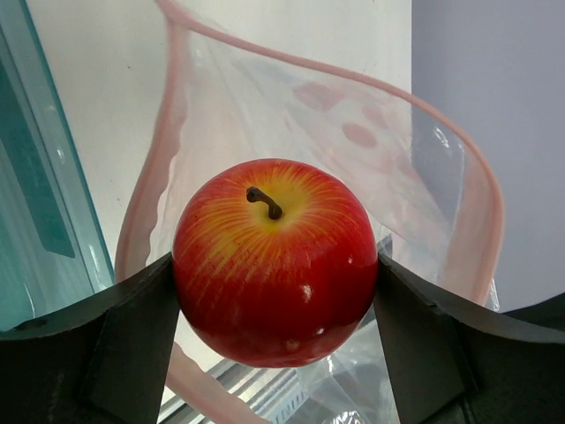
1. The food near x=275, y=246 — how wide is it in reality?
7.2 cm
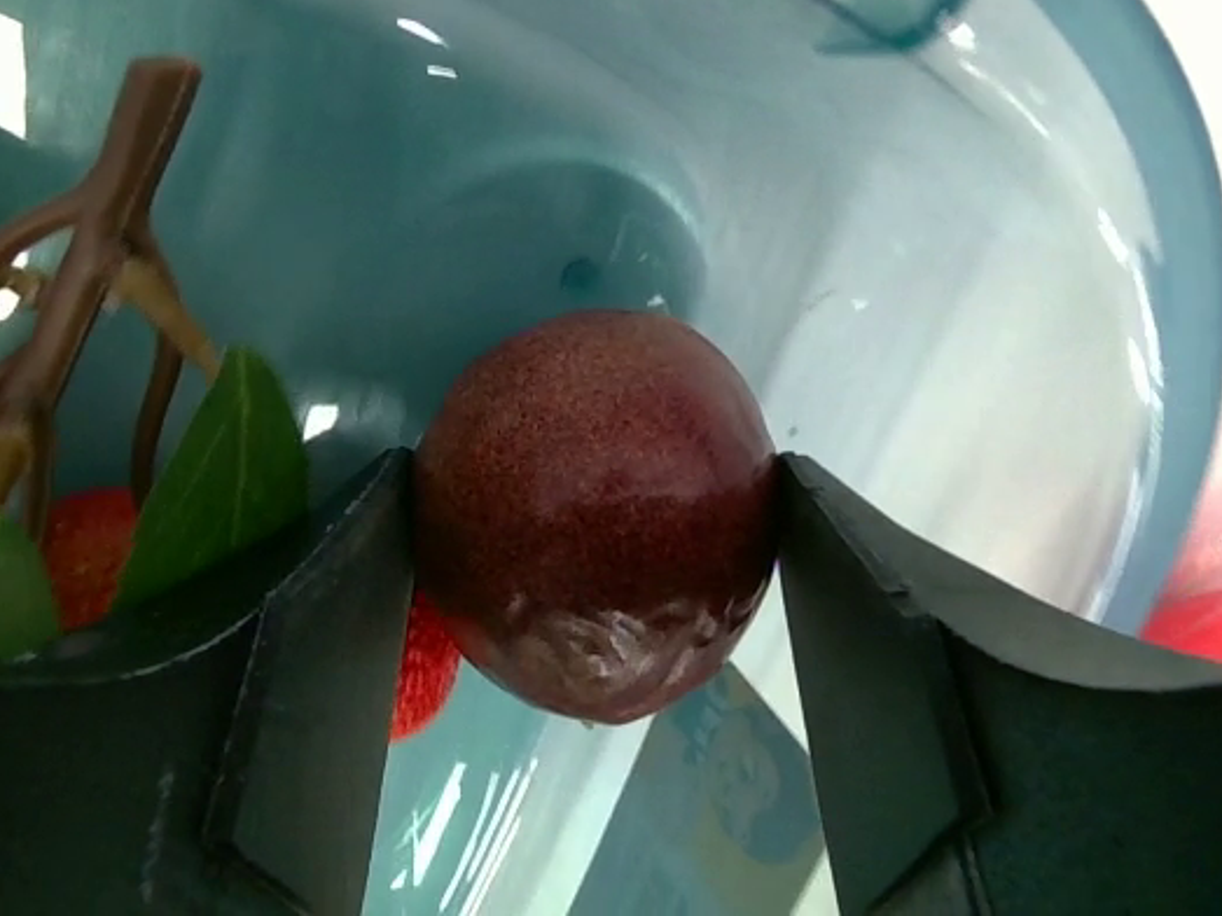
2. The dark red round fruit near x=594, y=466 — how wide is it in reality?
5.1 cm
